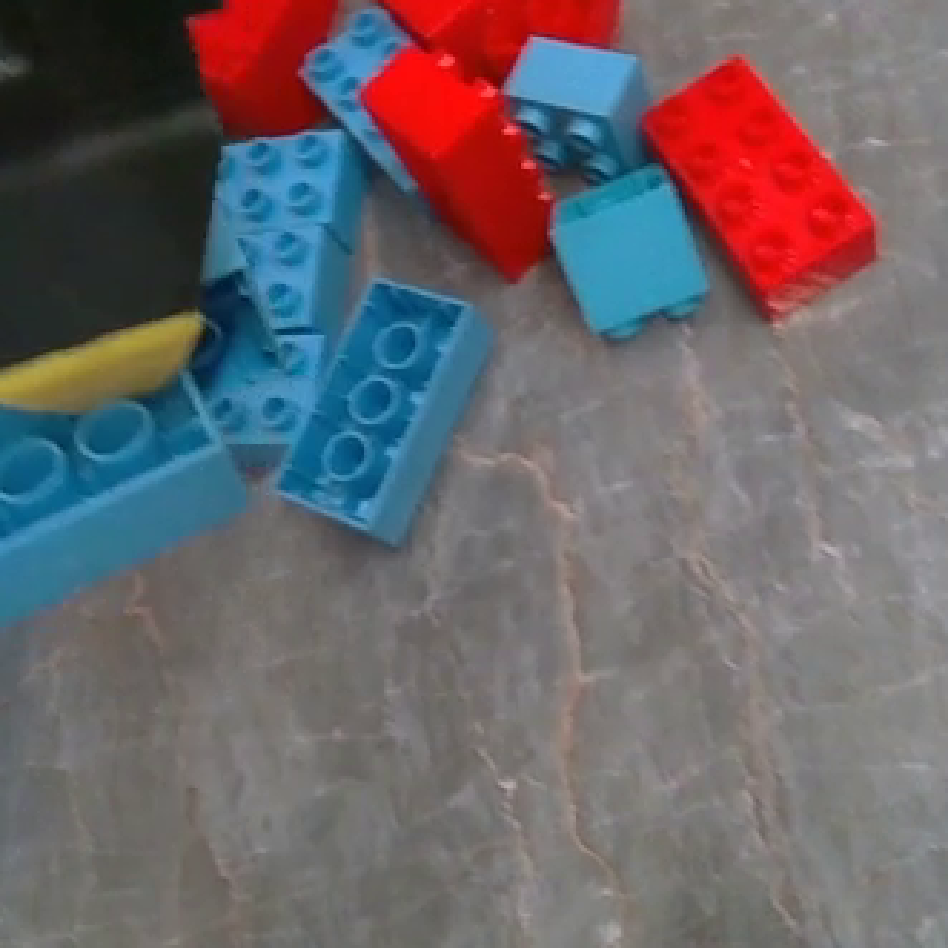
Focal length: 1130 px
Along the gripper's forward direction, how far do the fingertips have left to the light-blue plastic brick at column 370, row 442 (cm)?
18.5cm
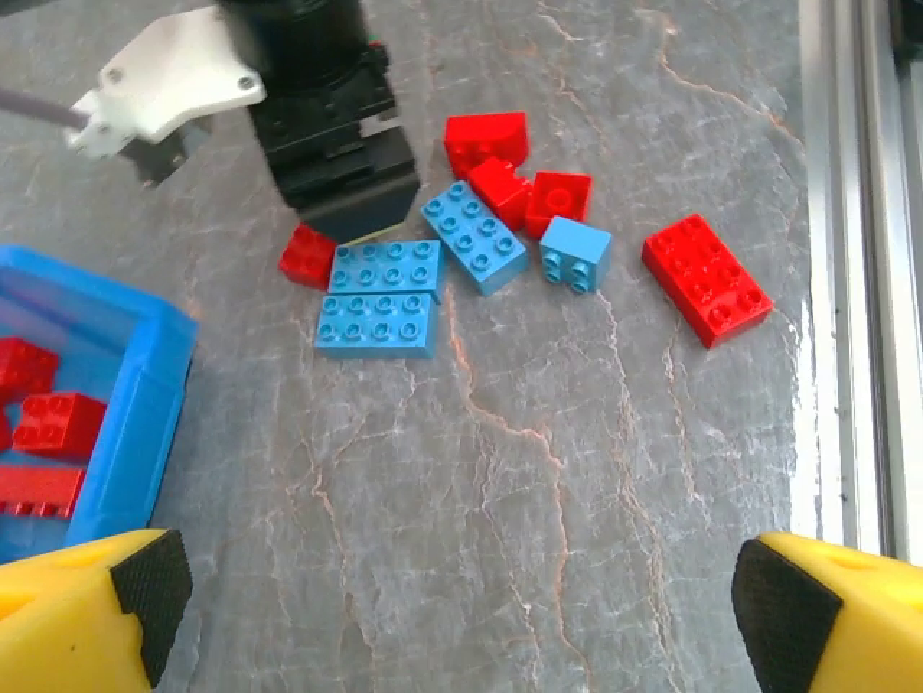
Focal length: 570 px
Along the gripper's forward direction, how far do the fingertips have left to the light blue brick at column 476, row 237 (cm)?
24.4cm
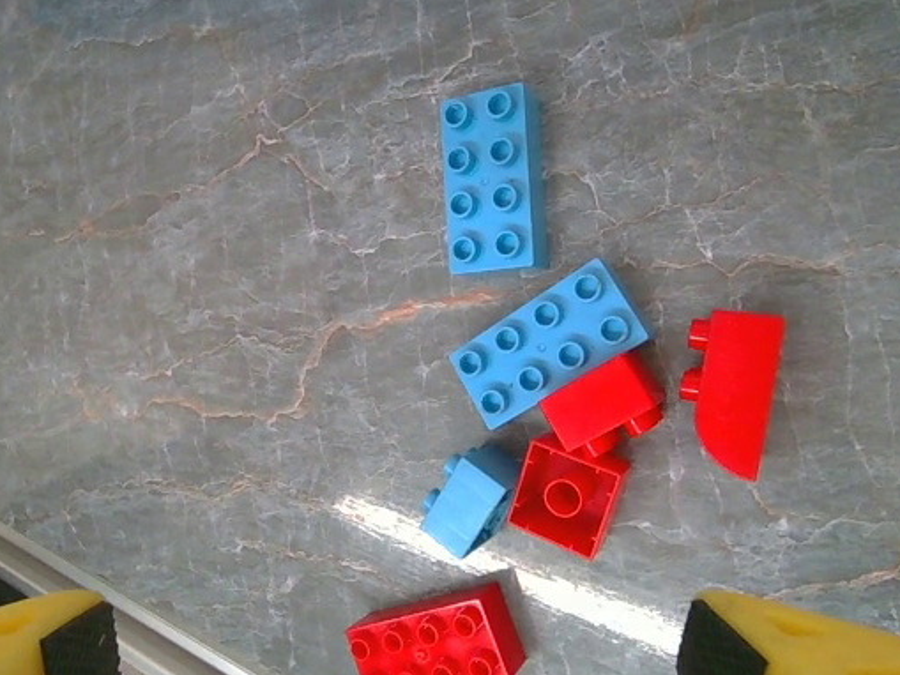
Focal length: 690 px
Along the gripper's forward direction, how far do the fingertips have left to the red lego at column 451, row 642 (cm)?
11.7cm
